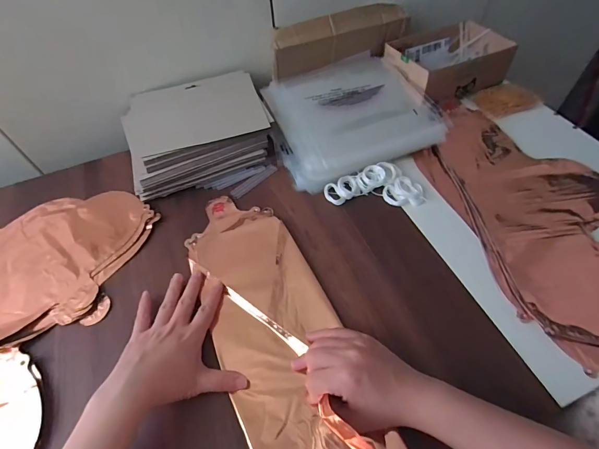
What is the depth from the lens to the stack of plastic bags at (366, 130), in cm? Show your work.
Opposite edges: (284, 165), (433, 105)
True size parallel to the image plane ~ 26.6 cm
Apparent size = sqrt((433 - 284)**2 + (165 - 105)**2) = 161 px
Focal length ~ 330 px
Distance = focal length * true size / apparent size = 330 * 26.6 / 161 = 54.5 cm
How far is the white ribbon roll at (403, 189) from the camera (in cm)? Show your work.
Opposite edges: (382, 192), (424, 192)
True size parallel to the image plane ~ 5.9 cm
Apparent size = 424 - 382 = 42 px
Distance = focal length * true size / apparent size = 330 * 5.9 / 42 = 46.4 cm
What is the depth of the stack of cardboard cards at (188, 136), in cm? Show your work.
Opposite edges: (130, 153), (273, 120)
True size parallel to the image plane ~ 23.6 cm
Apparent size = sqrt((273 - 130)**2 + (153 - 120)**2) = 147 px
Distance = focal length * true size / apparent size = 330 * 23.6 / 147 = 53.0 cm
